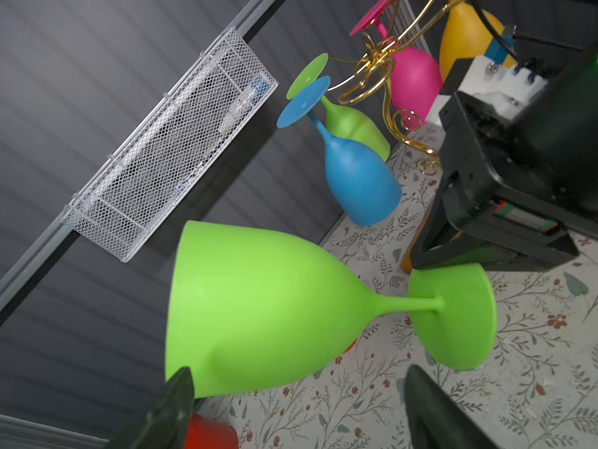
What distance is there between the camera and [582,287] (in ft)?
1.086

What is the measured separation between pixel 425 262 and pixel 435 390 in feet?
0.401

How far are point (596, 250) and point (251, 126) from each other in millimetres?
594

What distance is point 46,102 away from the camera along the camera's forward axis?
0.445 m

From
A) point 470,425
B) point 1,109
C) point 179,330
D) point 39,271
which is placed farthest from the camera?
point 39,271

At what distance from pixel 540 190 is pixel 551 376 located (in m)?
0.316

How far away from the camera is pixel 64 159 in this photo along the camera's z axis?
18.67 inches

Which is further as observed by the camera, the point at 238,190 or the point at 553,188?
the point at 238,190

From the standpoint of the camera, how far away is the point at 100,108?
477 millimetres

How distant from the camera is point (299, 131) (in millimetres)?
655

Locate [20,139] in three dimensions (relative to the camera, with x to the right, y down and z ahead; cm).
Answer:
(-45.6, -13.0, 44.3)

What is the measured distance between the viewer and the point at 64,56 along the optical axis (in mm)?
441

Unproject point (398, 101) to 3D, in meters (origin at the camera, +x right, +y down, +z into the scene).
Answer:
(0.158, -0.181, 0.432)

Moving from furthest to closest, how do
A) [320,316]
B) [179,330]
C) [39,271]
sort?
[39,271] > [320,316] > [179,330]

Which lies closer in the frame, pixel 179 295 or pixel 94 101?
pixel 179 295

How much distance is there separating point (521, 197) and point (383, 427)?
1.292 ft

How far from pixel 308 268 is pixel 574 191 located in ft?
0.380

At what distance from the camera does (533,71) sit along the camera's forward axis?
16.1 cm

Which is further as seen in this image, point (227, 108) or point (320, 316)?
point (227, 108)

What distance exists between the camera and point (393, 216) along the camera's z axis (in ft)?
1.994

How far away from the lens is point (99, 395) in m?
0.603

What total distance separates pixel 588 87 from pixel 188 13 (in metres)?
0.593

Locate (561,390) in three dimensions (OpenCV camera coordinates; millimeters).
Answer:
(285, 168, 293)
